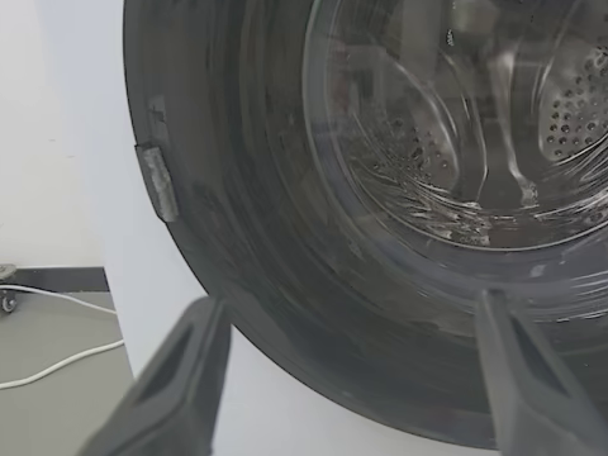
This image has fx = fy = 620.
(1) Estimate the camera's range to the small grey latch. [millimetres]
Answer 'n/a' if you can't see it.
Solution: 379 millimeters
